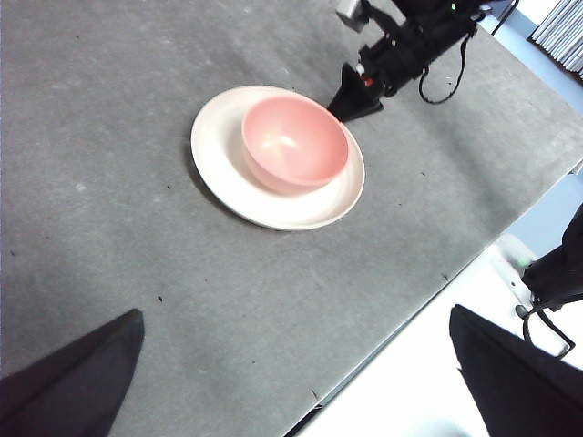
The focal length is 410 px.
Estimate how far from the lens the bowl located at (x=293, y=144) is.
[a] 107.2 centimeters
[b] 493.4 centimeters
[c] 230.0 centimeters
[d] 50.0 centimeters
d
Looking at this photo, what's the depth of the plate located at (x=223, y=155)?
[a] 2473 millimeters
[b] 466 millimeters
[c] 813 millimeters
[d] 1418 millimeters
b
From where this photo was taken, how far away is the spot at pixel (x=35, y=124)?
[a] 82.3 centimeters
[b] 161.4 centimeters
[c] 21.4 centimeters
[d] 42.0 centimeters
d
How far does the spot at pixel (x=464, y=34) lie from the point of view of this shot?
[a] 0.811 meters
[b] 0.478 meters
b
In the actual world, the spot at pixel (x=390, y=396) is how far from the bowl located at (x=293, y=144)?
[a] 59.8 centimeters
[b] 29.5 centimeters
b
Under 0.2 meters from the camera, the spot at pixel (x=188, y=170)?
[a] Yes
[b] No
b
